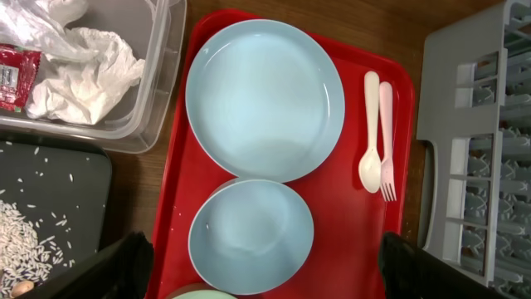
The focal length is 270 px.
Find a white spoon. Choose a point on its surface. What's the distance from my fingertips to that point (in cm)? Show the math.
Where the fingertips would meet: at (263, 245), depth ≈ 9.5 cm
White spoon: at (369, 169), depth ≈ 34.4 cm
Ahead = object depth - fingertip depth = 34.4 - 9.5 = 24.9 cm
Right of the fingertips ≈ 13.4 cm
Down from the fingertips ≈ -0.8 cm
Distance = √(ahead² + right² + down²) = √(24.9² + 13.4² + (-0.8)²) = 28.3 cm
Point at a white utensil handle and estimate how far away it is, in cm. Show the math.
Position in the image: (371, 75)
Opposite edges: (371, 71), (371, 146)
Size in pixels = 146 - 71 = 75 px
True size ≈ 9.9 cm
Distance from the camera = focal length · true size / size in pixels = 270 · 9.9 / 75 = 35.6 cm
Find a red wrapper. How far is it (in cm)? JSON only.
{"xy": [19, 59], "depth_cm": 22.7}
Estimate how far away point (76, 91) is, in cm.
24.3
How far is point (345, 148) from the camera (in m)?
0.347
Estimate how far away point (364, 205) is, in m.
0.350
